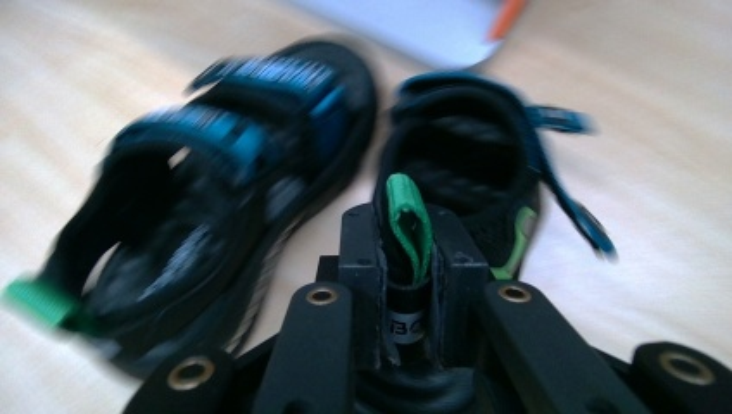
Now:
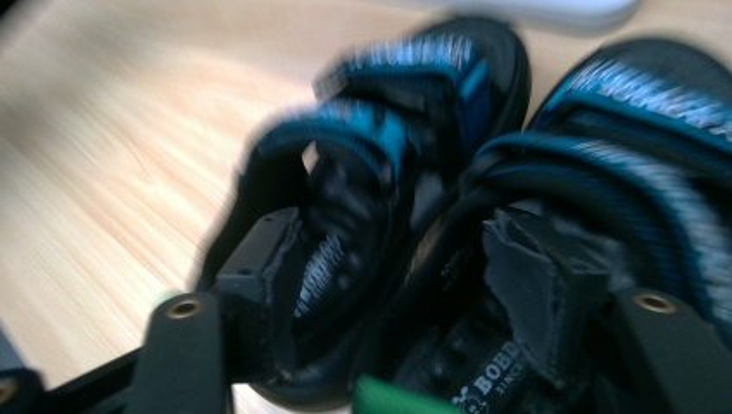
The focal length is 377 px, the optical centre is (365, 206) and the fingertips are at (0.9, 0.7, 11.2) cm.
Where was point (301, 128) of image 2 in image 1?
[158, 129]
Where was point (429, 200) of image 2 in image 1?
[288, 199]
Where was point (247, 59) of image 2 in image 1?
[142, 34]
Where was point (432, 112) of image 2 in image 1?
[287, 125]
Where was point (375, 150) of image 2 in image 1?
[226, 158]
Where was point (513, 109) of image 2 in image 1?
[365, 128]
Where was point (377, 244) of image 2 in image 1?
[231, 235]
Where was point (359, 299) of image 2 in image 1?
[212, 281]
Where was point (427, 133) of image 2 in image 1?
[289, 141]
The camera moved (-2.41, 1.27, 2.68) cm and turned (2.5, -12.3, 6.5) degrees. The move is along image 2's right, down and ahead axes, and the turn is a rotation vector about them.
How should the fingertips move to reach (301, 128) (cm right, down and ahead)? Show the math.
Match in image 1: (158, 129)
Lens distortion: small
Without the rotation = (158, 129) rotated by (-2.5, 12.3, -6.5) degrees = (249, 169)
Parallax in x = 249 − 301 = -52 px
Pixels from centre = 249 − 365 = -116 px
Depth = (focal length × move right − pixels from centre × move ahead) ÷ parallax = (377 × (-2.41) − (-116) × 2.68) ÷ (-52) = (-908.57 − (-310.88)) ÷ (-52) = -597.69 ÷ (-52) = 11.5 cm
Right of the camera = (x − centre x) × depth ÷ focal length = (301 − 365) × 11.5 ÷ 377 = -2.0 cm
Down from the camera = (y − centre y) × depth ÷ focal length = (128 − 206) × 11.5 ÷ 377 = -2.4 cm
From the fingertips = (right, down, depth) − fingertips = (-2.0, -2.4, 11.5) − (0.9, 0.7, 11.2) = (-2.9, -3.1, 0.3) cm
Would closing now pinch that exact spot? no
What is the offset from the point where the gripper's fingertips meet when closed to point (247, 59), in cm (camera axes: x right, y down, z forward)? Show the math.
Match in image 1: (142, 34)
Lens distortion: small
Without the rotation = (142, 34) rotated by (-2.5, 12.3, -6.5) degrees = (228, 88)
Parallax in y = 88 − 59 = 29 px
Pixels from centre = 88 − 206 = -118 px
Depth = (focal length × move down − pixels from centre × move ahead) ÷ parallax = (377 × 1.27 − (-118) × 2.68) ÷ 29 = (478.79 − (-316.24)) ÷ 29 = 795.03 ÷ 29 = 27.4 cm
Right of the camera = (x − centre x) × depth ÷ focal length = (247 − 365) × 27.4 ÷ 377 = -8.6 cm
Down from the camera = (y − centre y) × depth ÷ focal length = (59 − 206) × 27.4 ÷ 377 = -10.7 cm
From the fingertips = (right, down, depth) − fingertips = (-8.6, -10.7, 27.4) − (0.9, 0.7, 11.2) = (-9.5, -11.4, 16.2) cm
Would closing now pinch that exact spot? no
